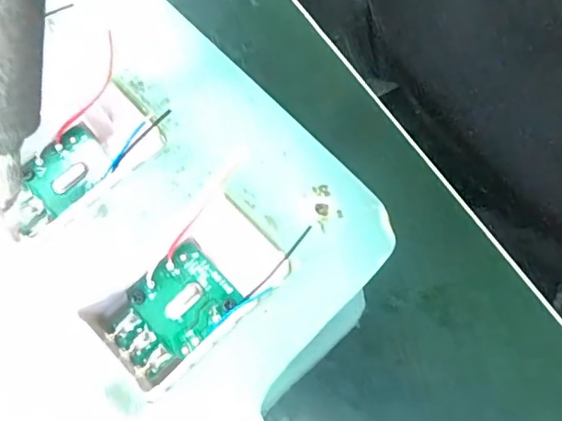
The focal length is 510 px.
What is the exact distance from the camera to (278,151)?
0.303 feet

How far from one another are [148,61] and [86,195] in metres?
0.028

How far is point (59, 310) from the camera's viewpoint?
82mm

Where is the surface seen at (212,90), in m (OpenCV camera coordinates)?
(-0.013, -0.022, 0.096)

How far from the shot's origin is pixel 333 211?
0.089m

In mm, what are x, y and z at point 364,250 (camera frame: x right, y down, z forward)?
(14, 7, 88)

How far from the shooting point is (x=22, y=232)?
0.282ft

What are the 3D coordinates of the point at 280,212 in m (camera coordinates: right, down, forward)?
(0.000, 0.000, 0.089)

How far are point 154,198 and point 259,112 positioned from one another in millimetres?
25

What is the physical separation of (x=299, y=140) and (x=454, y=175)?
7.28 inches

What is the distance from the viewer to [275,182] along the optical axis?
0.091m

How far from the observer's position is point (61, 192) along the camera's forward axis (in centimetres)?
8.8

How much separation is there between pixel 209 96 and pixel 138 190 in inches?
0.87

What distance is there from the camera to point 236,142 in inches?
3.64

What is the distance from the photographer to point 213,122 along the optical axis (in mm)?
94

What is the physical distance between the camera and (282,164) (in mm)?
92
